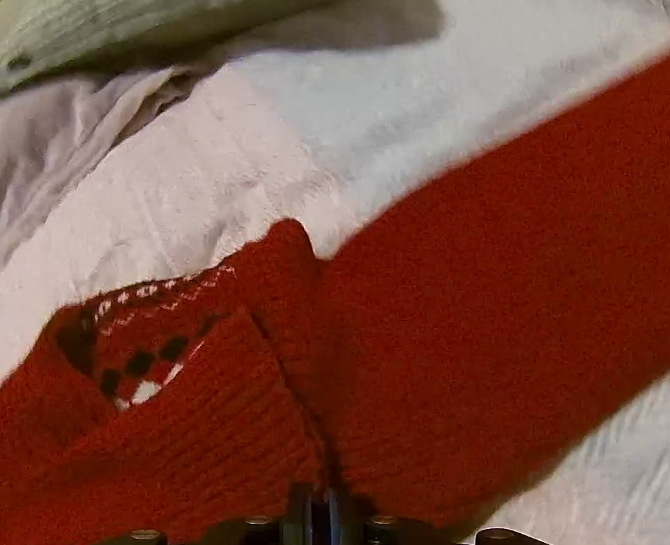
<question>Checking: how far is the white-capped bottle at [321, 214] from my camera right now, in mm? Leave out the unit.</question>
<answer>No white-capped bottle in view.</answer>
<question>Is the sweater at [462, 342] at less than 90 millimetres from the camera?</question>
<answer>Nope.</answer>
